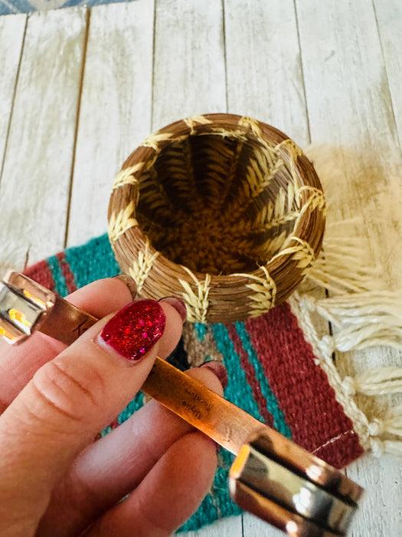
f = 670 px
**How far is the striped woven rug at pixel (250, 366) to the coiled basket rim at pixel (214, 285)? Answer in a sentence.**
Taking depth into account, the striped woven rug at pixel (250, 366) and the coiled basket rim at pixel (214, 285) are 81 millimeters apart.

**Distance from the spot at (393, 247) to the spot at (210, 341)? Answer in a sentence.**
The straight-line distance between the spot at (210, 341) and the spot at (393, 247) is 118 millimeters.

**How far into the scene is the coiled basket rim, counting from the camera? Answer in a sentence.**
In camera coordinates, the coiled basket rim has a depth of 302 millimeters.

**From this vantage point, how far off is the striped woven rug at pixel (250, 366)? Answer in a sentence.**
The picture puts the striped woven rug at pixel (250, 366) at a depth of 365 millimeters.

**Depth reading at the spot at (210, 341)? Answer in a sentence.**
In camera coordinates, the spot at (210, 341) has a depth of 371 millimeters.

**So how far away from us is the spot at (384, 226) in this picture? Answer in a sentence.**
The estimated depth of the spot at (384, 226) from the camera is 389 millimeters.

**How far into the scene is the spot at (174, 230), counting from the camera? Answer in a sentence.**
The distance between the camera and the spot at (174, 230) comes out to 387 millimeters.

